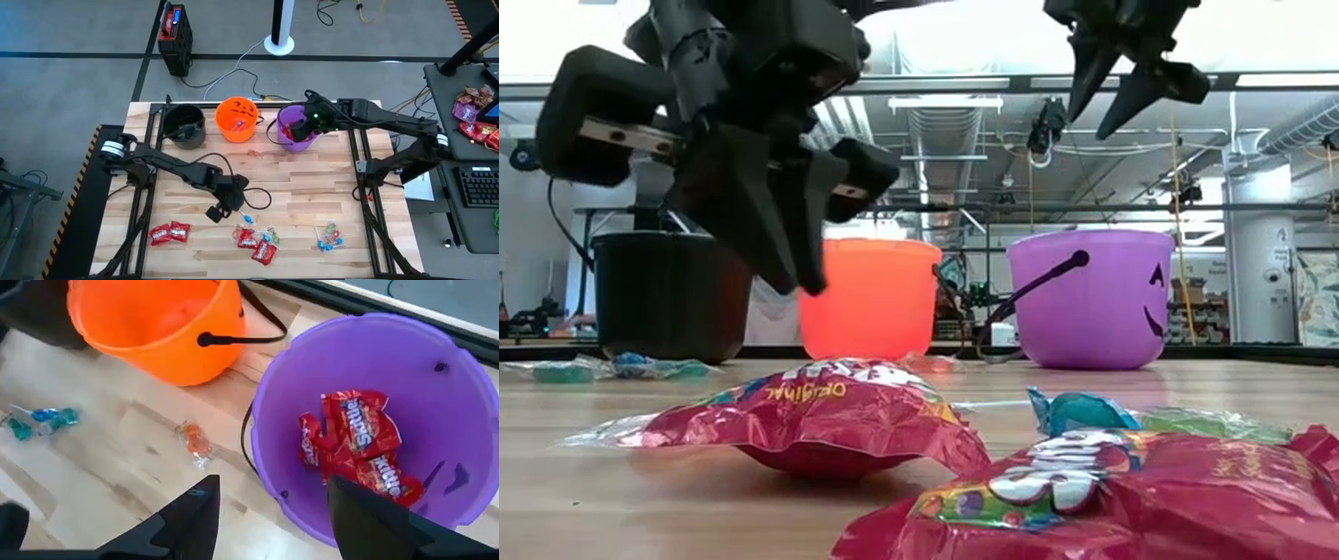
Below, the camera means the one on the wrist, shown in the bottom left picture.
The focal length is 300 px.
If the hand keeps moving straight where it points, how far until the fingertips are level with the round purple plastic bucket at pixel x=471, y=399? 0.117 metres
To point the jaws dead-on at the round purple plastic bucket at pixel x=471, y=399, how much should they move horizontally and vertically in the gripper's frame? 0.151 metres to the right / 0.009 metres up
